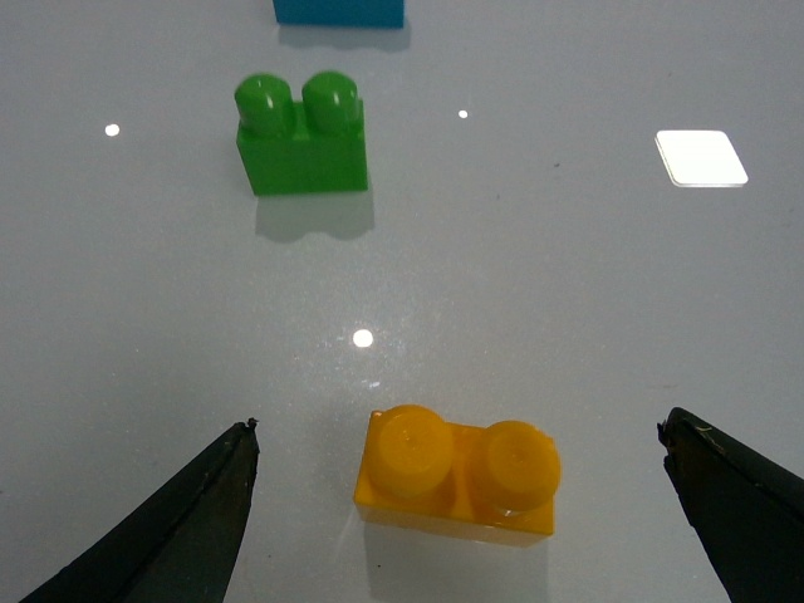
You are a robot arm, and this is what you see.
How far off is the small plastic yellow block @ column 456, row 475 from whoever took this picture?
=> From the lens, the small plastic yellow block @ column 456, row 475 is about 16 centimeters away.
What would it take, sideways and vertically, for the arm to point at the small plastic yellow block @ column 456, row 475?
=> To center the small plastic yellow block @ column 456, row 475 on the tool axis, the gripper moves 1 centimeter right and 5 centimeters down.
